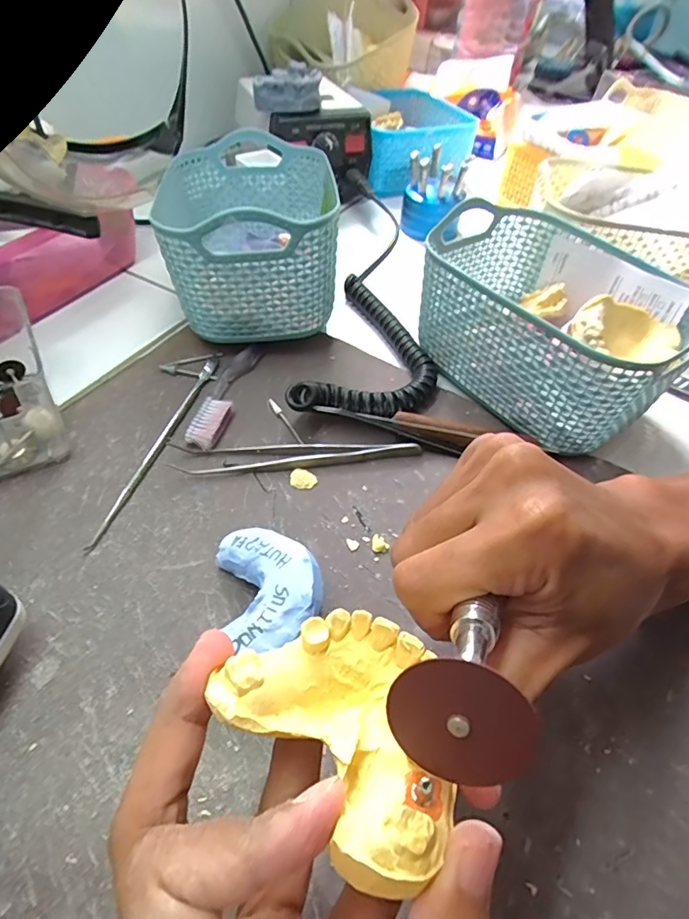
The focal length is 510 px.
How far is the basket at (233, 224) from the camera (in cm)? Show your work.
Edge pixels: (241, 128), (241, 345)
Physical span across the view ~ 16.1 cm
Span in the image = 345 - 128 = 217 px
Depth = focal length * physical span / span in the image = 510 * 16.1 / 217 = 37.8 cm
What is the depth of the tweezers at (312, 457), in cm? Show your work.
Edge pixels: (172, 467), (419, 446)
Physical span across the view ~ 14.7 cm
Span in the image = sqrt((419 - 172)**2 + (467 - 446)**2) = 248 px
Depth = focal length * physical span / span in the image = 510 * 14.7 / 248 = 30.2 cm
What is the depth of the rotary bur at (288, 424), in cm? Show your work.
Edge pixels: (268, 399), (303, 444)
Physical span across the view ~ 3.6 cm
Span in the image = sqrt((303 - 268)**2 + (444 - 399)**2) = 57 px
Depth = focal length * physical span / span in the image = 510 * 3.6 / 57 = 32.2 cm
